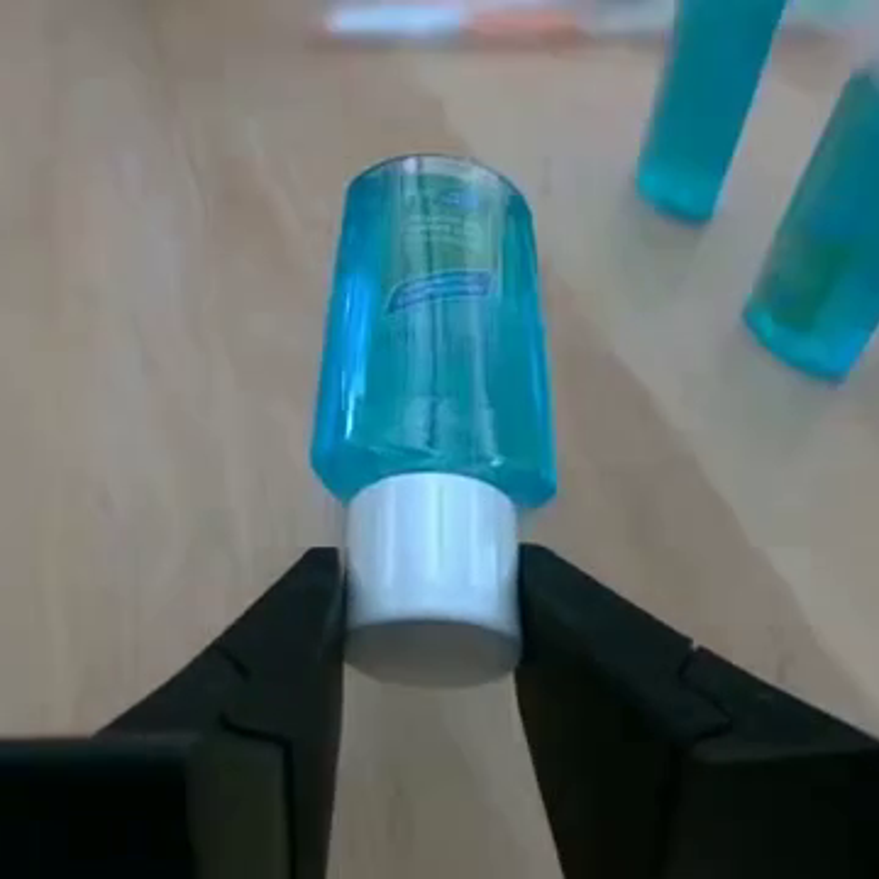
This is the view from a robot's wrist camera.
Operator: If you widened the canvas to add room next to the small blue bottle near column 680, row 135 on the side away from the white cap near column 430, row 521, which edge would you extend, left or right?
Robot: right
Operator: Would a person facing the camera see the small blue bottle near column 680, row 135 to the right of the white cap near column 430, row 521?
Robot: no
